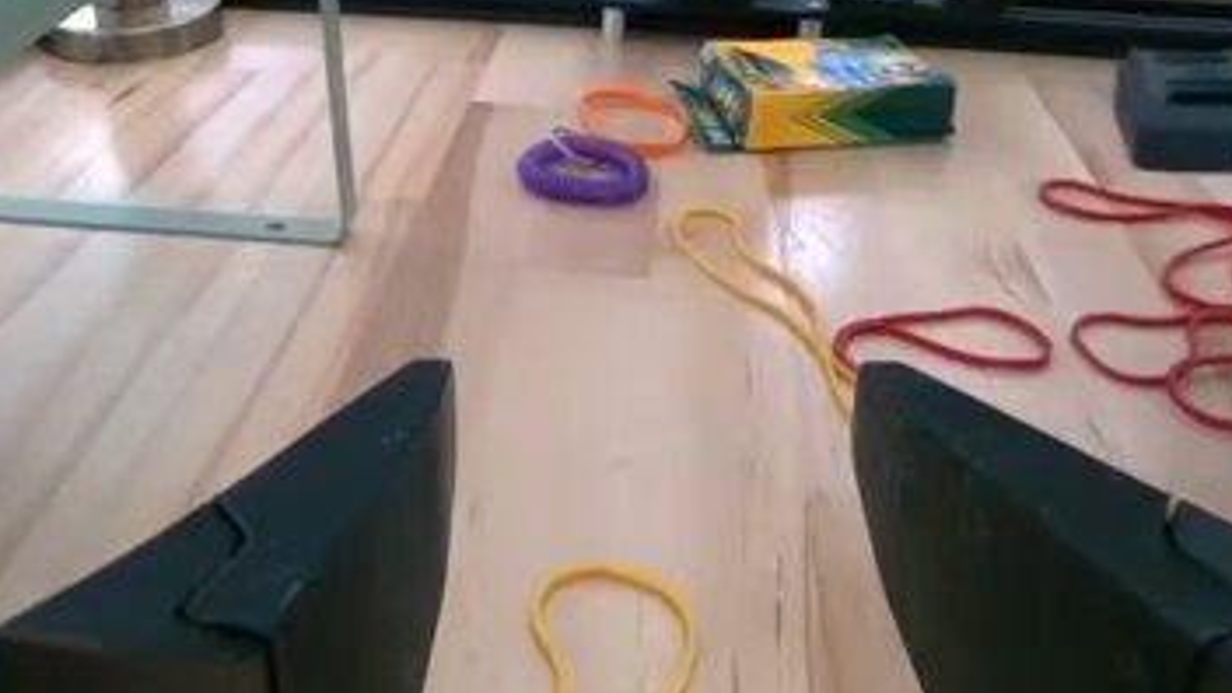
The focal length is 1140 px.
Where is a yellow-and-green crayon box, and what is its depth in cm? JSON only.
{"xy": [810, 92], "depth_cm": 49.1}
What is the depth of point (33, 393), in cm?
33.6
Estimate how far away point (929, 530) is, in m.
0.088
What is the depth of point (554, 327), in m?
0.372
